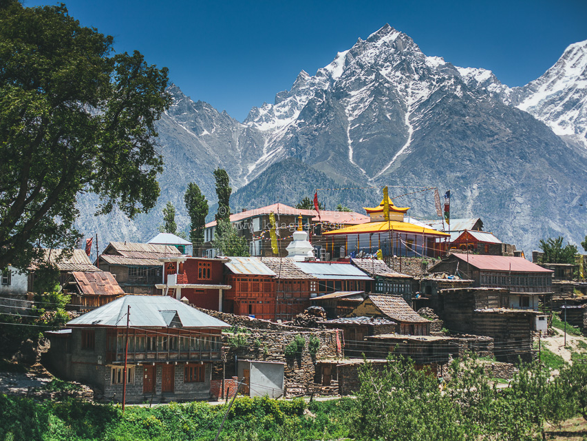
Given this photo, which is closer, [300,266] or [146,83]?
[146,83]

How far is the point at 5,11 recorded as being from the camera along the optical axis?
3441cm

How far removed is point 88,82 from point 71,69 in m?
1.27

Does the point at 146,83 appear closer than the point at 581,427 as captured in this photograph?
Yes

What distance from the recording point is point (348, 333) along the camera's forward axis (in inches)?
2116

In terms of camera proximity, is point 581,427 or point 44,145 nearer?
point 44,145

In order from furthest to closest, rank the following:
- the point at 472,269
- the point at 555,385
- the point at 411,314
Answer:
1. the point at 472,269
2. the point at 411,314
3. the point at 555,385

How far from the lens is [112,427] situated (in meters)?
35.9

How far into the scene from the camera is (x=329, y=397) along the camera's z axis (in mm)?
47528

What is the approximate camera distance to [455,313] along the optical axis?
2518 inches

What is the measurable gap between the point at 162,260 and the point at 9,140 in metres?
28.0

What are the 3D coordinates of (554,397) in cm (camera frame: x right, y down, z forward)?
(1601, 1083, 3784)

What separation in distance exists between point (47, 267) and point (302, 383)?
21.1 meters

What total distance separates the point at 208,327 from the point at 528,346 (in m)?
34.0

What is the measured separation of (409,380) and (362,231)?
4032 centimetres

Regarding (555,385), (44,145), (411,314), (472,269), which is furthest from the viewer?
(472,269)

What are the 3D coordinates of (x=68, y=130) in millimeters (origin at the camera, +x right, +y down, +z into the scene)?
(-12425, -4957, 33789)

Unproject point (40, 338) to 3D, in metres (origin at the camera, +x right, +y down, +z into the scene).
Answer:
(-18.80, 8.79, 45.54)

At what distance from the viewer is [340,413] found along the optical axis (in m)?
44.1

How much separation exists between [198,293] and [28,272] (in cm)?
1548

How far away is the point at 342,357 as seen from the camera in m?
51.3

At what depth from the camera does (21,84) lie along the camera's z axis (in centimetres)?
3392

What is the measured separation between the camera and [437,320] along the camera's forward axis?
63237 millimetres
